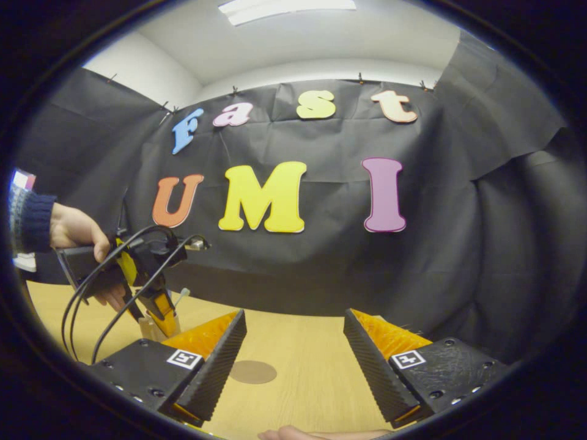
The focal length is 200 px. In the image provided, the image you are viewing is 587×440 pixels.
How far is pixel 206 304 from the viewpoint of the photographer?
2.233 feet

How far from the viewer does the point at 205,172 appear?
2.947 feet

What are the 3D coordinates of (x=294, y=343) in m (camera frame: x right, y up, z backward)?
(0.000, -0.365, -0.420)

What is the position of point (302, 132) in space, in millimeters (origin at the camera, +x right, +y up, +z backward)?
(43, 471, -844)

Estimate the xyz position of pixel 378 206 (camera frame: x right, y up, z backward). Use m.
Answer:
(0.297, 0.056, -0.638)

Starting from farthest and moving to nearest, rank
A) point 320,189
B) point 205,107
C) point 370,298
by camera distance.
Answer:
point 205,107 → point 320,189 → point 370,298

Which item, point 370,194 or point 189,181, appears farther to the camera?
point 189,181

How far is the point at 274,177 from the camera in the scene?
2.602ft

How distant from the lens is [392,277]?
0.597 metres

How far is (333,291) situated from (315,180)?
18.62 inches

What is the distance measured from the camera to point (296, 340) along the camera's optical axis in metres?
0.434

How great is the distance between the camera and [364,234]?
642 mm

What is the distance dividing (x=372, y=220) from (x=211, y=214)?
2.162 feet

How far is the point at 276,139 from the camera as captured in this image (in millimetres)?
862

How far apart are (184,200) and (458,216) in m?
1.215

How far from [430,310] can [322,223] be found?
55.7 cm

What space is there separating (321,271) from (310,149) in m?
0.569

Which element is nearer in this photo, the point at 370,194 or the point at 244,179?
the point at 370,194

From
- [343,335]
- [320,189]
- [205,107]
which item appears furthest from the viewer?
[205,107]

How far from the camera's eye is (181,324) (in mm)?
453

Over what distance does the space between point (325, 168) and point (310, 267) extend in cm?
43.4

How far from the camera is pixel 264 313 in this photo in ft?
2.118

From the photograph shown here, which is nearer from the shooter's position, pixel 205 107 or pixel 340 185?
pixel 340 185
